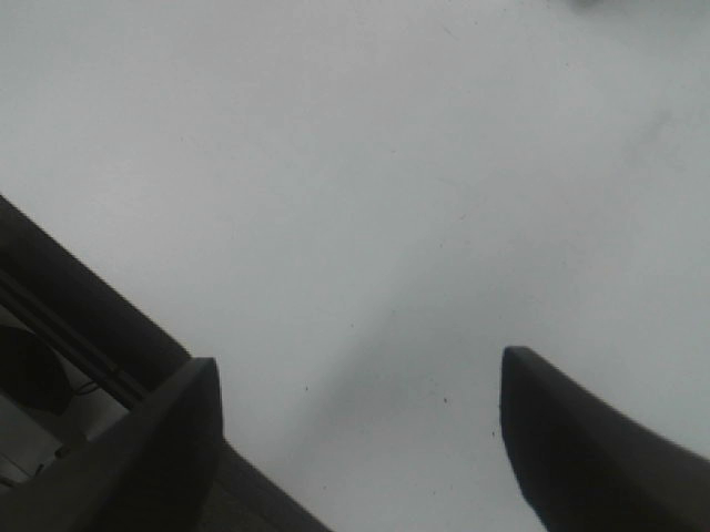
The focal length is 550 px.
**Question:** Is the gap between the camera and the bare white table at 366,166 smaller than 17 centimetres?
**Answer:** nope

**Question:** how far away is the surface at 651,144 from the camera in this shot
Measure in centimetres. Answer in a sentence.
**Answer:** The surface at 651,144 has a depth from the camera of 36.1 centimetres.

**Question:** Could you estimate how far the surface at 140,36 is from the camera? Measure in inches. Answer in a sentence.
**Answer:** Looking through the camera, the surface at 140,36 is about 12.6 inches away.

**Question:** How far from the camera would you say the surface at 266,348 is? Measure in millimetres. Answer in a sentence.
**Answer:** From the lens, the surface at 266,348 is about 314 millimetres away.

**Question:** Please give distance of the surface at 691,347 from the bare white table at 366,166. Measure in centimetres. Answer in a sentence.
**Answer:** Measured point to point, the surface at 691,347 and the bare white table at 366,166 are 23.5 centimetres apart.

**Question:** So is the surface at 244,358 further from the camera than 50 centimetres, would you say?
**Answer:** nope

